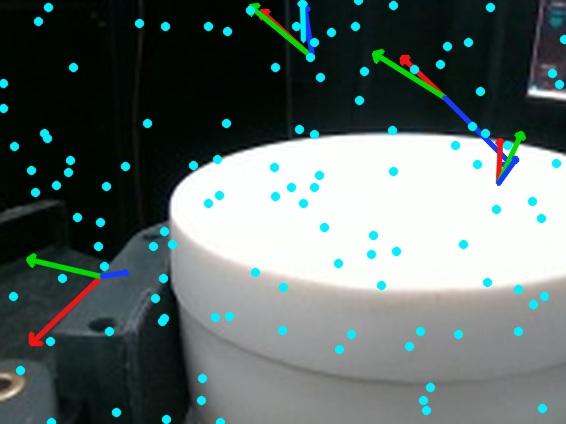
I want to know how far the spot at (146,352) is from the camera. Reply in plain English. From the viewpoint of this photo, the spot at (146,352) is 2.9 in away.
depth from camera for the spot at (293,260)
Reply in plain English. From the look of it, the spot at (293,260) is 2.4 in from the camera.
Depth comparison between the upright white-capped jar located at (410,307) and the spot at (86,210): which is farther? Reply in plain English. Of the upright white-capped jar located at (410,307) and the spot at (86,210), the camera is farther from the spot at (86,210).
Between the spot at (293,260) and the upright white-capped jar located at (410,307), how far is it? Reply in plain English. distance from the upright white-capped jar located at (410,307) to the spot at (293,260) is roughly 0.5 in
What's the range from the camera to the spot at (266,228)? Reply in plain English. The distance from the camera to the spot at (266,228) is 2.7 in.
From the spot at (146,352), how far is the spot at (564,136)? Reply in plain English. Measured in 3D, the distance from the spot at (146,352) to the spot at (564,136) is 89.9 in.
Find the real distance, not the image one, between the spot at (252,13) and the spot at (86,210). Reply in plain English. Measured point to point, the spot at (252,13) and the spot at (86,210) are 21.4 in apart.
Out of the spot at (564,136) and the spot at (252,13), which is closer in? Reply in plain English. Out of the spot at (564,136) and the spot at (252,13), closest to the camera is the spot at (252,13).
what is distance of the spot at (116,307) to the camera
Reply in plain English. The estimated depth of the spot at (116,307) from the camera is 3.0 in.
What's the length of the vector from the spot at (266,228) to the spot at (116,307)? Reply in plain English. The estimated distance from the spot at (116,307) to the spot at (266,228) is 0.8 in.
